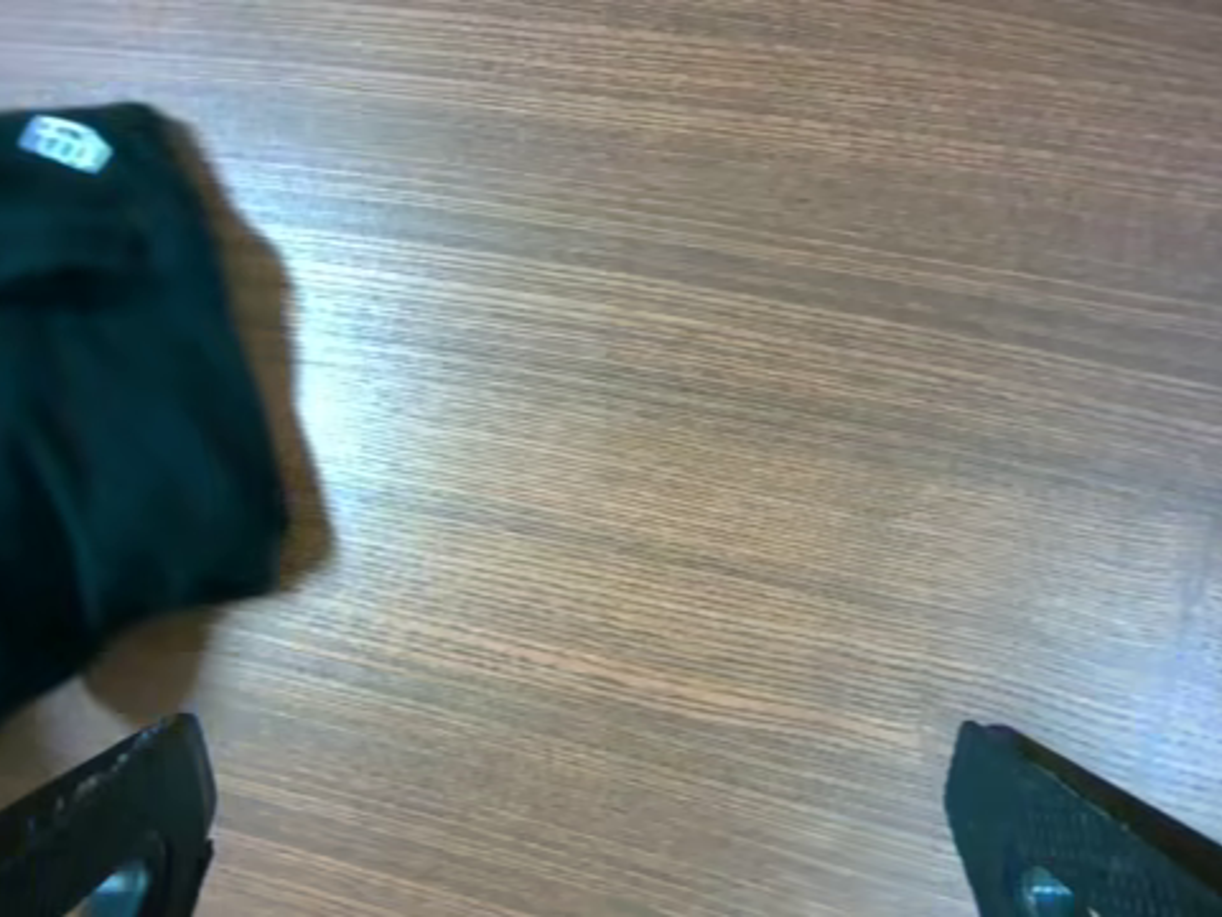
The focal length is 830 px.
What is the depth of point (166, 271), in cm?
30.6
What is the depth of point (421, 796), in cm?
30.1
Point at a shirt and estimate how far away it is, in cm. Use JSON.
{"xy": [24, 383], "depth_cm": 27.7}
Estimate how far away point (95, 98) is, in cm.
33.3
